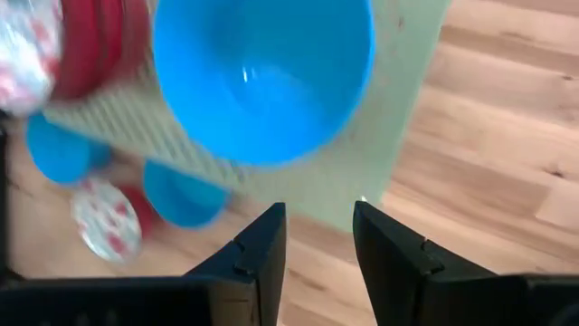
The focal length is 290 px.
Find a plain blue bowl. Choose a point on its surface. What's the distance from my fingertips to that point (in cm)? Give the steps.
Where the fingertips would meet: at (321, 213), depth ≈ 10.9 cm
Plain blue bowl: at (254, 37), depth ≈ 17.5 cm
Ahead = object depth - fingertip depth = 17.5 - 10.9 = 6.6 cm
Right of the fingertips ≈ -3.4 cm
Down from the fingertips ≈ -9.4 cm
Distance = √(ahead² + right² + down²) = √(6.6² + (-3.4)² + (-9.4)²) = 12.0 cm
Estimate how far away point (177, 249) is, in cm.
44.5
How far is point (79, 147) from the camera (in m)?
0.426
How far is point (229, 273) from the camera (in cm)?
5.8
